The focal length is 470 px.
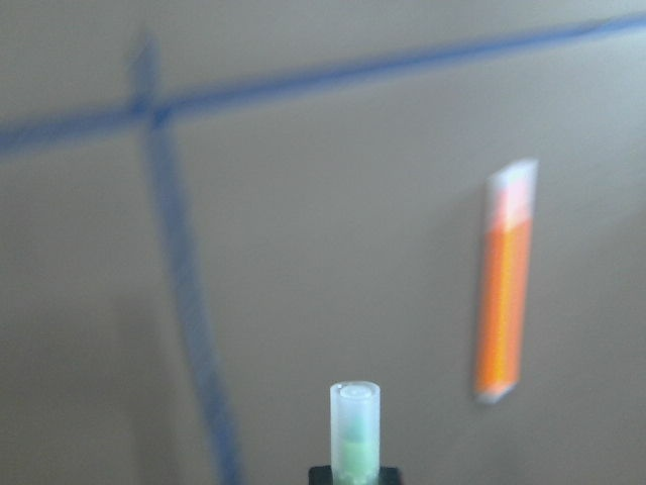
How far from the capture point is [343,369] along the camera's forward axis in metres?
0.259

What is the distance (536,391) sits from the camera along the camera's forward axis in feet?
0.941

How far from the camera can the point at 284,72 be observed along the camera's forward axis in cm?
27.1

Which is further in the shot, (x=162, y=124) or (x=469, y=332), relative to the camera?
(x=469, y=332)

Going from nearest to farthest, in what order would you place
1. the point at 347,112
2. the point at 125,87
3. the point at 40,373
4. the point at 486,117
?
1. the point at 40,373
2. the point at 125,87
3. the point at 347,112
4. the point at 486,117

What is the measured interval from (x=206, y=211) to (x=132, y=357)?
82 millimetres

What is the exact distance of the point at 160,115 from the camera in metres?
0.251

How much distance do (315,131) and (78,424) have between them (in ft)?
0.642

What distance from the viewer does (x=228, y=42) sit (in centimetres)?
26.4

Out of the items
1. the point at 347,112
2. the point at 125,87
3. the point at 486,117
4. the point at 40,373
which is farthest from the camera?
the point at 486,117

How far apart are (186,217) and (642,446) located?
318 mm

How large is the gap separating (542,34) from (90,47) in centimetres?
28.4

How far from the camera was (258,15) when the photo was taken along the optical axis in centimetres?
27.0

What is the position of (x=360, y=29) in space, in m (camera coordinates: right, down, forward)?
(0.023, -0.131, 0.285)

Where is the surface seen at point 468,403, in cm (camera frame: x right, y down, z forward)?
(8.5, 9.3, 27.5)

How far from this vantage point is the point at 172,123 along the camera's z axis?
25.2cm

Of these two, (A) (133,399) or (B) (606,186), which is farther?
(B) (606,186)

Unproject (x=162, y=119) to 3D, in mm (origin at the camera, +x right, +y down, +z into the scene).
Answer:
(-86, -67, 251)

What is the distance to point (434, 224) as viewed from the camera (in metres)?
0.284

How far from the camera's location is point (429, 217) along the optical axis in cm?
28.4

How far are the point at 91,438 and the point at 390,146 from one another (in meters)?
0.223

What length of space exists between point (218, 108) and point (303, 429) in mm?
180

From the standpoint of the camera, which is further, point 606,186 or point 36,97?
point 606,186
